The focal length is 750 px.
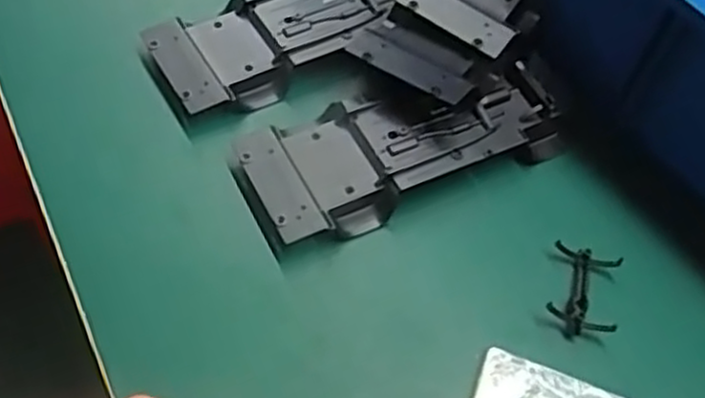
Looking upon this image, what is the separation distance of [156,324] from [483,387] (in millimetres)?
159

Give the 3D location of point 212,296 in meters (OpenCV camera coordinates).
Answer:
(-0.070, 0.048, 0.374)

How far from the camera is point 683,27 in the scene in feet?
1.247

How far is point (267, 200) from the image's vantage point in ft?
1.284

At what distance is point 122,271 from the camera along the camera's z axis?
37.9cm

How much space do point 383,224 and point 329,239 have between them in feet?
0.101

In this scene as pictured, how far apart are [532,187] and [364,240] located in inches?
4.23

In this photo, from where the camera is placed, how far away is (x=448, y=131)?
1.375 feet

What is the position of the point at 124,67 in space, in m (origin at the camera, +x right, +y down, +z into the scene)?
(-0.135, -0.078, 0.446)

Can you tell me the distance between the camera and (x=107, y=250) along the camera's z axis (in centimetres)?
38.3

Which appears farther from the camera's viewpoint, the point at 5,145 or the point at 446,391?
the point at 5,145

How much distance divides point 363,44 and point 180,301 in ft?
0.571

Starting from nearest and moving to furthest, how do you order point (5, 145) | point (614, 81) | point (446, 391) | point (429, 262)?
point (446, 391) → point (429, 262) → point (614, 81) → point (5, 145)

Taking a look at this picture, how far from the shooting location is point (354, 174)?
15.77 inches

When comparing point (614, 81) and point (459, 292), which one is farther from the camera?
point (614, 81)

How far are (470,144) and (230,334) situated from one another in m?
0.165

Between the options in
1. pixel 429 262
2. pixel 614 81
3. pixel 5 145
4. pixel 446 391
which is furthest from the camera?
pixel 5 145

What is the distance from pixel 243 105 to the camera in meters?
0.436

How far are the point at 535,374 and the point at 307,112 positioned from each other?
0.649ft

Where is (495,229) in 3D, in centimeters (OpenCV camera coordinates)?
(7.8, 1.6, 41.1)

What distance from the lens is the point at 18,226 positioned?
1.073 meters

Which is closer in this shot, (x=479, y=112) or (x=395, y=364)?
(x=395, y=364)

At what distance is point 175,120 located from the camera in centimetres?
43.2
